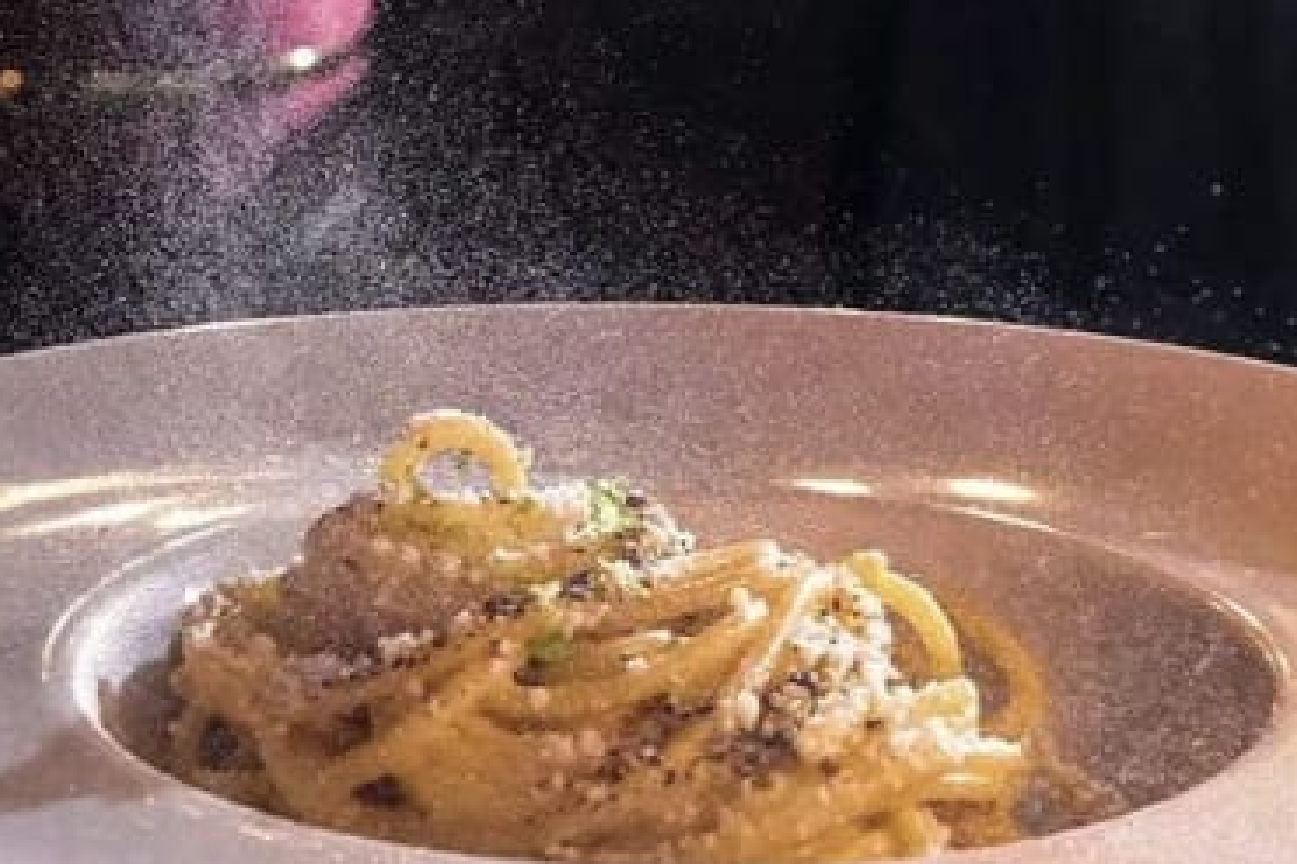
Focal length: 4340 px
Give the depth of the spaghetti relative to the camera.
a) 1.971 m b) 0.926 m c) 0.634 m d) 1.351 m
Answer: c) 0.634 m
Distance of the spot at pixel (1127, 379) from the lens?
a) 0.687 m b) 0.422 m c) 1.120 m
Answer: a) 0.687 m
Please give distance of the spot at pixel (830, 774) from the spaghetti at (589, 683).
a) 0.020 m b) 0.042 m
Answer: b) 0.042 m
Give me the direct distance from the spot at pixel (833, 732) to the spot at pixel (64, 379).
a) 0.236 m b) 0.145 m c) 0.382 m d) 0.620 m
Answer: b) 0.145 m
